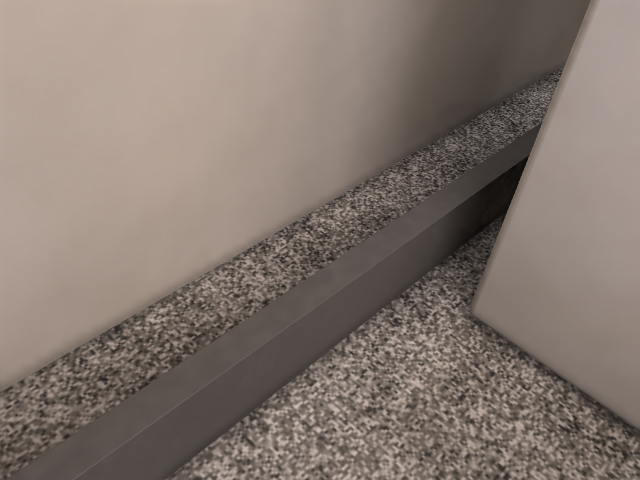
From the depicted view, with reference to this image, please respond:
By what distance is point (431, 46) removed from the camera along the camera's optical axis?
5.017ft

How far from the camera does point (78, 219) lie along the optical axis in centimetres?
99.5

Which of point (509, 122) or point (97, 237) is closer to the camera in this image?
point (97, 237)

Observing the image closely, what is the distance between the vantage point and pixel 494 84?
6.378 feet

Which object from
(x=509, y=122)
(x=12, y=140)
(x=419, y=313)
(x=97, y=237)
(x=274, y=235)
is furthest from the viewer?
(x=509, y=122)

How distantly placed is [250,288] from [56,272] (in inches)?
16.58

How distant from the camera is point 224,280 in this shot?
4.354ft

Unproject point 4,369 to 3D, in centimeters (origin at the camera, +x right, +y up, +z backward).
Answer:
(-55.0, -22.6, -105.0)

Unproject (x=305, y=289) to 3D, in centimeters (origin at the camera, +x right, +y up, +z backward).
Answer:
(-2.6, -8.9, -108.4)

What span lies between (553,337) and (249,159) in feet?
2.30

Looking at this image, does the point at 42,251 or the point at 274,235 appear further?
the point at 274,235

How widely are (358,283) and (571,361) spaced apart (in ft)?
1.46

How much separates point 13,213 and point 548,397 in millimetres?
1009

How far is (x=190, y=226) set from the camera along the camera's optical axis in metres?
1.21

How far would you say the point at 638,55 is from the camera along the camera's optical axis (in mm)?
846

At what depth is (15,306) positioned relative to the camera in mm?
995

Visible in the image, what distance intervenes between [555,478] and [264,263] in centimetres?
72.7

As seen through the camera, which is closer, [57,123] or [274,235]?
[57,123]

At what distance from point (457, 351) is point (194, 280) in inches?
22.88

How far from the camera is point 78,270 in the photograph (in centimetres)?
105.4

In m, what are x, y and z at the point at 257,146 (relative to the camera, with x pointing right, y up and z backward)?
(-0.128, 0.191, -1.233)

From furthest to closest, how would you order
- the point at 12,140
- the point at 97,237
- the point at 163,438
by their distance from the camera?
the point at 97,237 → the point at 163,438 → the point at 12,140

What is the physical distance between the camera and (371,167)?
1.64 m
